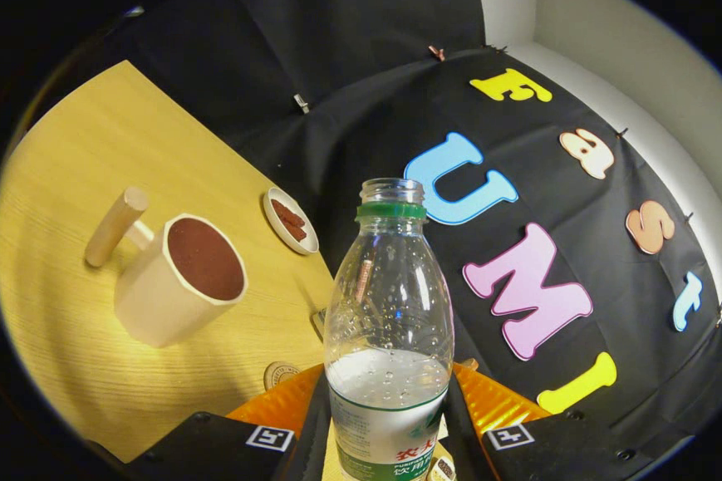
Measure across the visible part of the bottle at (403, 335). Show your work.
Real span ≈ 5.6 cm
Opposite edges: (322, 335), (454, 335)
Span in pixels = 454 - 322 = 132 px
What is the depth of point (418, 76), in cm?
105.6
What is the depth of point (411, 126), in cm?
95.3
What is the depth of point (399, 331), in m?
0.100
